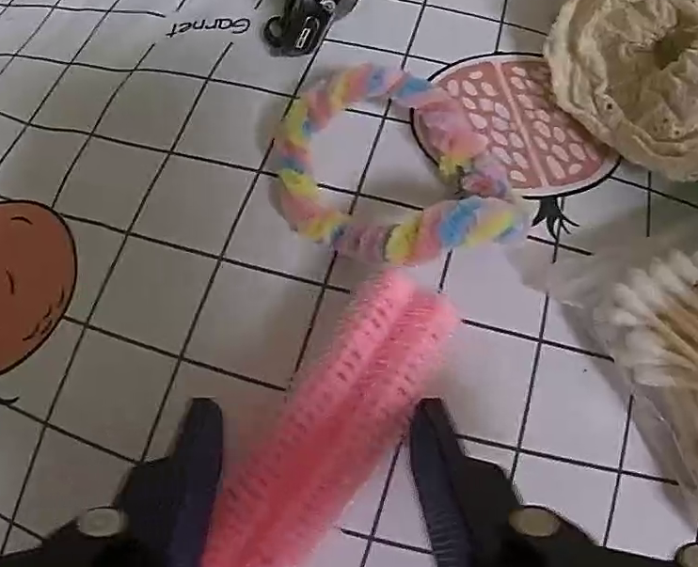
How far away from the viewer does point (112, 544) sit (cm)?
7.1 cm
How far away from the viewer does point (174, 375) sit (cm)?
14.1 cm
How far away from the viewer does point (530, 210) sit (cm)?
16.1 cm
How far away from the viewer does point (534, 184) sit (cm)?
16.4 cm
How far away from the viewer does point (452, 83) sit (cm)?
17.9 cm
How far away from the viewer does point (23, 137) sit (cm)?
17.0 cm
